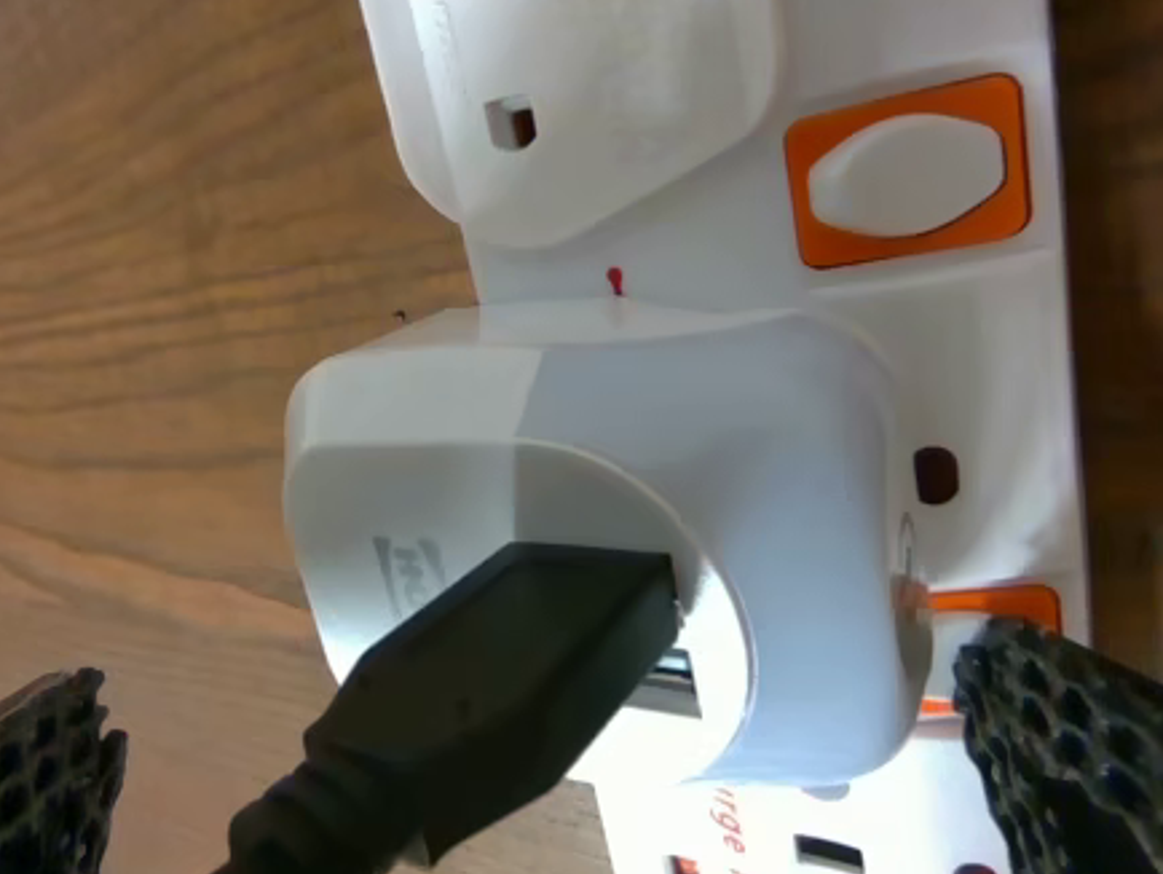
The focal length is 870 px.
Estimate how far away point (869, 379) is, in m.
0.076
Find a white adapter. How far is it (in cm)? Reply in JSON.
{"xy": [727, 108], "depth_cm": 8.6}
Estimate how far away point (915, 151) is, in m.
0.083
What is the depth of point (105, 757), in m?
0.096
